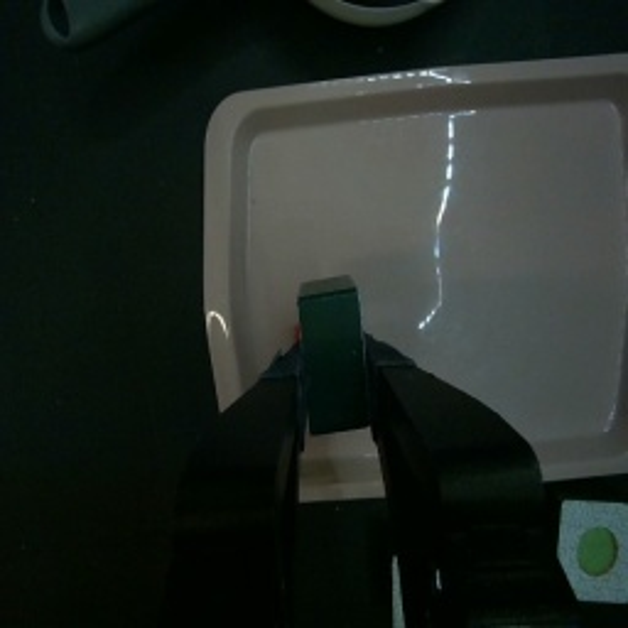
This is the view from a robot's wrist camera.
Q1. Find the distance between point (x=607, y=531) and the camera. Round it. Write numbers in words.
A1. nineteen centimetres

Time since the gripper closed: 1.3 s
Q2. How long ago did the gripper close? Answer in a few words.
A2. 1.3 s

Q3. Range to point (x=447, y=131)? Round it. Write numbers in words.
A3. eighteen centimetres

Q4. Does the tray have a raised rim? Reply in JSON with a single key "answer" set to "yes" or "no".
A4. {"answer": "yes"}

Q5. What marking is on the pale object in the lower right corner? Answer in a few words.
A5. a green oval spot

Q6. distance point (x=567, y=28) and the pink rectangular plate at (x=467, y=222)
Round it. Write numbers in words.
A6. eight centimetres

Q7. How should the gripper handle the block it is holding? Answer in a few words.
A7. keep a steady grip on its sides

Q8. Let me know the depth of the pink rectangular plate at (x=467, y=222). Round it. Write numbers in words.
A8. eighteen centimetres

